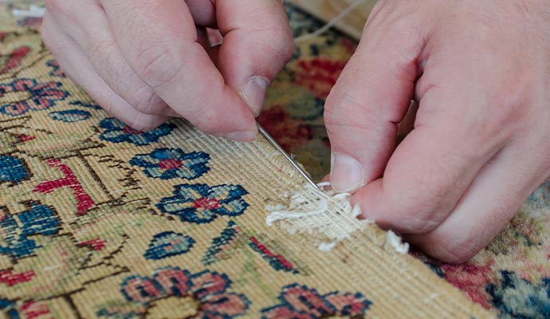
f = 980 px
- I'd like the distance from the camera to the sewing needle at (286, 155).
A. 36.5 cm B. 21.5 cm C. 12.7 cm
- A
